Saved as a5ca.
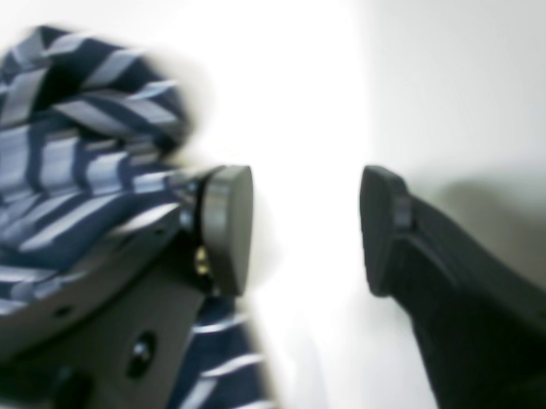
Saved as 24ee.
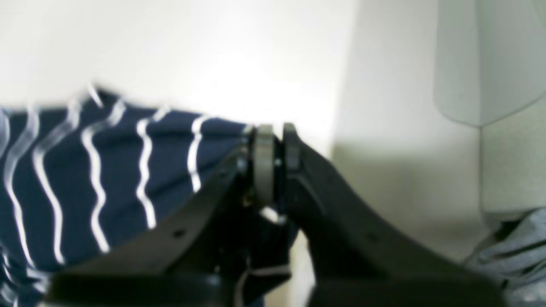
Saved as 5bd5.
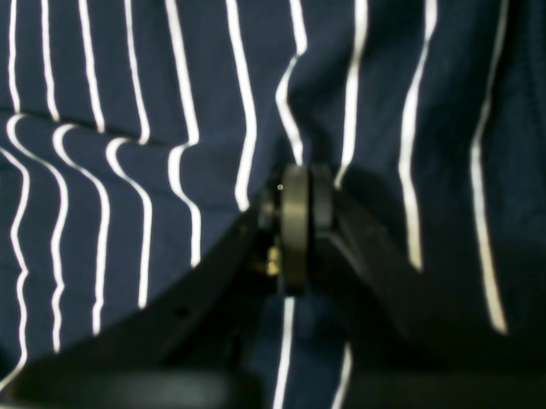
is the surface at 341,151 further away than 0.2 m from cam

no

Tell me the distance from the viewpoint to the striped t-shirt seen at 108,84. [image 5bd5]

That's 0.167 m.

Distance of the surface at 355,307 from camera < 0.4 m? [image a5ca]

yes

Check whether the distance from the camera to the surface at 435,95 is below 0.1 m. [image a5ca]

no

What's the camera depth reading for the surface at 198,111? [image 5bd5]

Somewhere near 0.142 m.

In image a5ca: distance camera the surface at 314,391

Its depth is about 0.205 m.

